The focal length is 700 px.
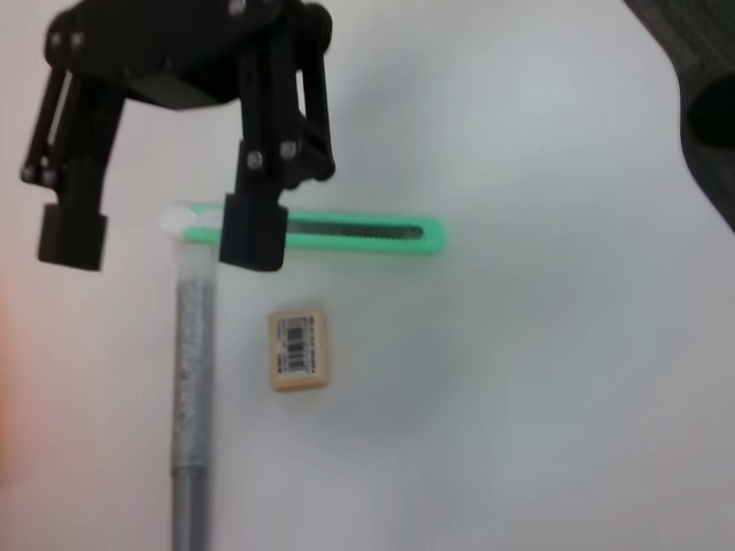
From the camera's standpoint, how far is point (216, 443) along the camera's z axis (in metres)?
0.281

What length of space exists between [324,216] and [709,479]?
175 mm

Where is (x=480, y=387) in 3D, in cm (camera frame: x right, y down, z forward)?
(4.6, 4.2, 26.9)

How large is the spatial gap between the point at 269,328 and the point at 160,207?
0.090 m

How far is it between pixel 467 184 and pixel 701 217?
0.091 m

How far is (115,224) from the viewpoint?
32.8cm

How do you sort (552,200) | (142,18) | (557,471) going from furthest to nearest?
1. (552,200)
2. (557,471)
3. (142,18)

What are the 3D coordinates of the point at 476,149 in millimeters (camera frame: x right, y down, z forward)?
(50, -56, 304)

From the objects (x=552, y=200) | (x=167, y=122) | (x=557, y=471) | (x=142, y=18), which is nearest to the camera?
(x=142, y=18)

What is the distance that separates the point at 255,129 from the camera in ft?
0.586

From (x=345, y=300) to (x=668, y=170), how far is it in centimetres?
14.1

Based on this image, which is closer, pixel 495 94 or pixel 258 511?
pixel 258 511

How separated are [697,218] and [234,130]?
0.205 meters

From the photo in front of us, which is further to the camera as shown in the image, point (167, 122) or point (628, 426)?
point (167, 122)

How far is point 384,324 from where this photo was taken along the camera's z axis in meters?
0.285

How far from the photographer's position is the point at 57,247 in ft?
0.657

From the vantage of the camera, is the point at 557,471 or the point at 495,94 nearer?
the point at 557,471

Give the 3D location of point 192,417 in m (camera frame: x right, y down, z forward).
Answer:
(-0.065, 0.054, 0.274)

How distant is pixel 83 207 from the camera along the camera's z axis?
0.670ft

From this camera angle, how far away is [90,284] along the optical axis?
0.319 meters

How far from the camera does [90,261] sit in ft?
0.682

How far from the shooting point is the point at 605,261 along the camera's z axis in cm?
27.6

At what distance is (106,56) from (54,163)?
0.034 meters
